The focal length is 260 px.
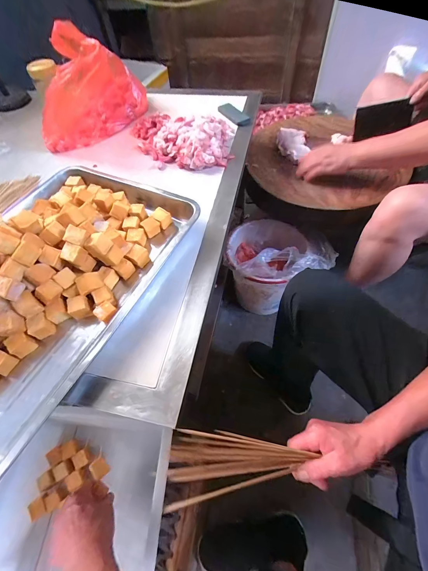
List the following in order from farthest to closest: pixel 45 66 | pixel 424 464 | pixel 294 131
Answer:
pixel 294 131 > pixel 45 66 > pixel 424 464

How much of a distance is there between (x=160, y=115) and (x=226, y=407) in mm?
820

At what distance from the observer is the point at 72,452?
1.593ft

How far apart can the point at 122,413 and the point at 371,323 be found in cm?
43.3

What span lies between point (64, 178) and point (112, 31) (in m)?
1.01

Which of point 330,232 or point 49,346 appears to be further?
point 330,232

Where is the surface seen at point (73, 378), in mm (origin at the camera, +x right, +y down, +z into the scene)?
(-164, 108, 301)

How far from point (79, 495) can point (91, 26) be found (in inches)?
64.66

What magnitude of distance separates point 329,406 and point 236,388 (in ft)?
0.89

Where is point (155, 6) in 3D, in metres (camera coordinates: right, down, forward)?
(-0.190, -0.914, 0.846)

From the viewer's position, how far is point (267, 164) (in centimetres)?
74.9

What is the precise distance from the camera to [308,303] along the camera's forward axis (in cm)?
49.5

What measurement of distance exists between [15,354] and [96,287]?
0.440 feet

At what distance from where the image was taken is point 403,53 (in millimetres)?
934

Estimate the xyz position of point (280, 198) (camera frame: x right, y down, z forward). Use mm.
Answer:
(173, -228, 675)

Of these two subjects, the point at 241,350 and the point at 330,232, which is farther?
the point at 241,350

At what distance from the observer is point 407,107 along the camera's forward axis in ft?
2.30

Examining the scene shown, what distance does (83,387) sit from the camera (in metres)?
0.34

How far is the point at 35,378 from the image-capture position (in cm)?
35.0

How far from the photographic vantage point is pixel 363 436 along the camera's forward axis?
348 millimetres

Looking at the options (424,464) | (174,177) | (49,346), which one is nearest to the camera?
(424,464)

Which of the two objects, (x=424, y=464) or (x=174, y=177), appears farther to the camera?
(x=174, y=177)

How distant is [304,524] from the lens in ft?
2.11
